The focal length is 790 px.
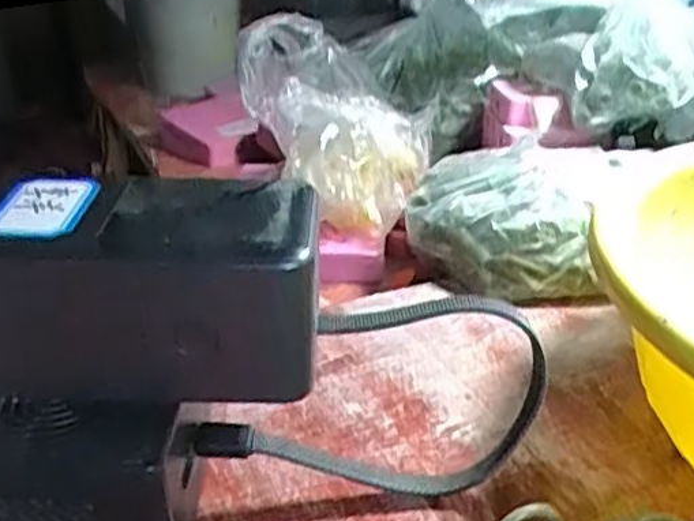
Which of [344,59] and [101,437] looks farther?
[344,59]

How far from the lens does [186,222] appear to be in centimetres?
21.4

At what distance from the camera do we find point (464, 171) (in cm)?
40.6

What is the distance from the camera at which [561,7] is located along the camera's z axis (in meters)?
0.514

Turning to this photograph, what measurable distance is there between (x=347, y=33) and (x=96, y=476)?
0.518 meters

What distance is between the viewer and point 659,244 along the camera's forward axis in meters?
0.324

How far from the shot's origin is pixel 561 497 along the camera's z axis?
26.2 cm

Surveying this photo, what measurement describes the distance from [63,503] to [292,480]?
0.080 metres

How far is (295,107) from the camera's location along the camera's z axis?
420 millimetres

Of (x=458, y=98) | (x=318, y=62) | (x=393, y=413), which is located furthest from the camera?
(x=458, y=98)

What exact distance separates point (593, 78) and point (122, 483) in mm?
348

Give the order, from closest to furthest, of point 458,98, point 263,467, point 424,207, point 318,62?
1. point 263,467
2. point 424,207
3. point 318,62
4. point 458,98

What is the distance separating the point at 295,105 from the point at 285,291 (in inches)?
9.26

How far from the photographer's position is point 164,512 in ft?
0.702

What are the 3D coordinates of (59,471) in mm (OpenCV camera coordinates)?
(-76, 56, 209)

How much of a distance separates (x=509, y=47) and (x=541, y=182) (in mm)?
214

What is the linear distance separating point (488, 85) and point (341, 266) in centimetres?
20.1

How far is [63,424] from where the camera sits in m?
0.217

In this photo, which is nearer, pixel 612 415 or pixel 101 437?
pixel 101 437

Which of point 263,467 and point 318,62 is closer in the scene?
point 263,467

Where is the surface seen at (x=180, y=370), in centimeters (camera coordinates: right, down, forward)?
(-4.6, 3.0, 21.6)

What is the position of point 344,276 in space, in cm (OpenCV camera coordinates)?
(-0.1, 0.8, 42.4)

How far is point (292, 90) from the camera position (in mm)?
426
